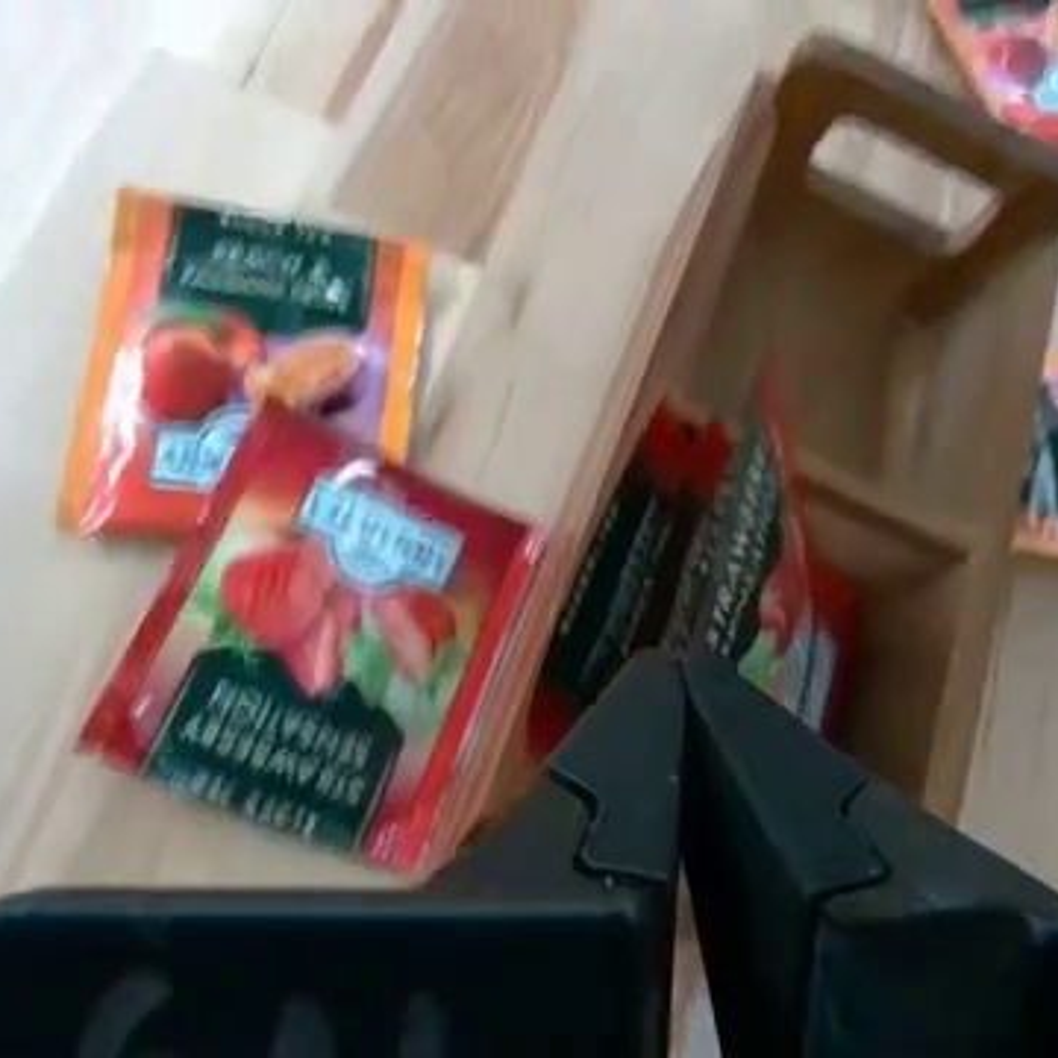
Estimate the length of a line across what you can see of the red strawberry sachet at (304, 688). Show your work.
True size ≈ 7.3 cm
Edge pixels: (253, 817), (392, 468)
Apparent size = sqrt((392 - 253)^2 + (817 - 468)^2) = 376 px
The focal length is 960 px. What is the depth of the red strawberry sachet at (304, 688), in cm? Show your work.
Distance = focal length * true size / apparent size = 960 * 7.3 / 376 = 18.6 cm
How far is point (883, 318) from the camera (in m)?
0.237
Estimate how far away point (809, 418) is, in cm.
23.0
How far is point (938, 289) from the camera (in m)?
0.228
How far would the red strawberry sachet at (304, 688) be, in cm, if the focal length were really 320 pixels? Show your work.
Distance = focal length * true size / apparent size = 320 * 7.3 / 376 = 6.2 cm
